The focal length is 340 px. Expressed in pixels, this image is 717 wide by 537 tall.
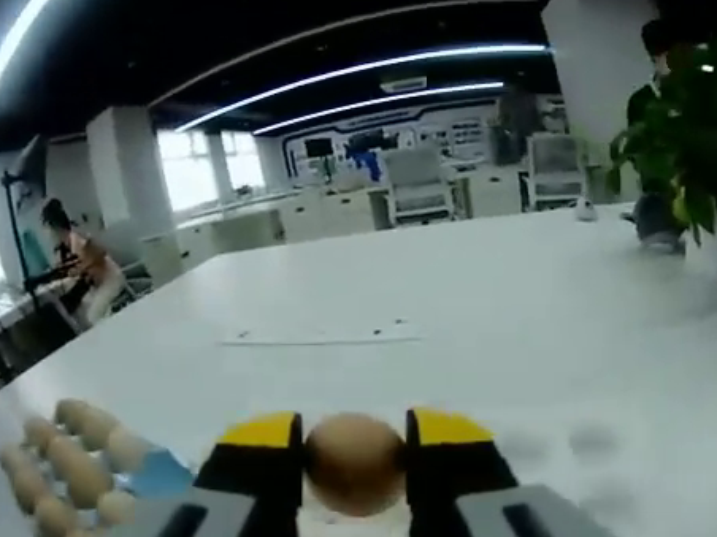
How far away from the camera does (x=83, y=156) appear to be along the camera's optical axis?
133.64 inches

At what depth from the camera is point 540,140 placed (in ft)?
6.968

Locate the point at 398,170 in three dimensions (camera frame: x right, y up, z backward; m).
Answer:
(0.298, 0.720, -2.355)

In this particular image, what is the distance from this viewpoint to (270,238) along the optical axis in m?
3.728

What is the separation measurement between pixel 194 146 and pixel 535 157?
5259mm

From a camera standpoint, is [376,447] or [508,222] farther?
[508,222]

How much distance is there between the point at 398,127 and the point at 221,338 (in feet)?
17.865

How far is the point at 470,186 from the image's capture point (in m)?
2.336

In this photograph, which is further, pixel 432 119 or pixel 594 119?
pixel 432 119

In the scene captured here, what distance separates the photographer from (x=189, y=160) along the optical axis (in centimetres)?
492.7

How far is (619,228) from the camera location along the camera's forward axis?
1.878 ft

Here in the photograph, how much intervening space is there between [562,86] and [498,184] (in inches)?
72.98

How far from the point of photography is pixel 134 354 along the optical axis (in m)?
0.450

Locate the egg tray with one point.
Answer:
[154,471]

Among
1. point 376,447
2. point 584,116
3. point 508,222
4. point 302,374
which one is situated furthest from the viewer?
point 584,116

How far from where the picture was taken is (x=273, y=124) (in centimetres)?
549.3

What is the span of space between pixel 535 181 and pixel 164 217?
433.9 centimetres

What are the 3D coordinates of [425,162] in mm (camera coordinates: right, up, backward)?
(493, 772, -2306)

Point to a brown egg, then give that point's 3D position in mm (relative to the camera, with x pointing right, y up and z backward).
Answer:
(354, 460), at (-1, -60, -92)

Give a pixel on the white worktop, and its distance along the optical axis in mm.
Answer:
(509,325), 352 mm
